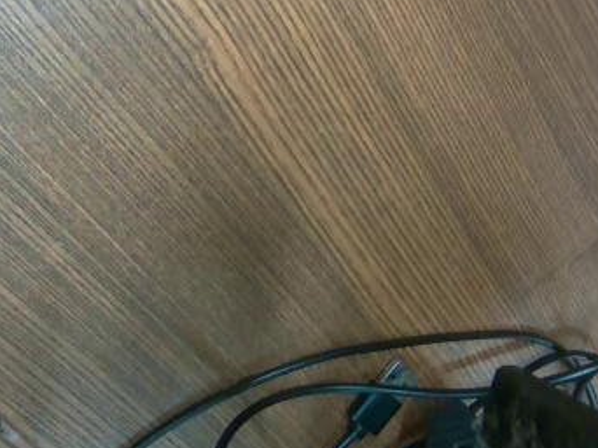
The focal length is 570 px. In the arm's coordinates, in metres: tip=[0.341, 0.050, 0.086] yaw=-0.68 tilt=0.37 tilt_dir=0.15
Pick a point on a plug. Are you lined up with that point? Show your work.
Plug: at (375, 406)
Where the gripper would land: (145, 234)
Offset right in the image ~ 0.091 m
Offset up in the image ~ -0.076 m
Image right, in the arm's axes = (cos(yaw), sin(yaw)) = (cos(-0.68), sin(-0.68)) = (0.778, -0.629)
Image up, in the arm's axes = (-sin(yaw), cos(yaw)) = (0.629, 0.778)
Move = offset right * image right + offset up * image up = 0.091 * (0.778, -0.629) + (-0.076) * (0.629, 0.778) = (0.023, -0.116) m
Goal = tip + move = (0.341, 0.050) + (0.023, -0.116) = (0.364, -0.066) m
Distance to move = sqrt(0.023**2 + (-0.116)**2) = 0.118 m
Lined up (within 0.02 m)? 0.118 >= 0.02, so no
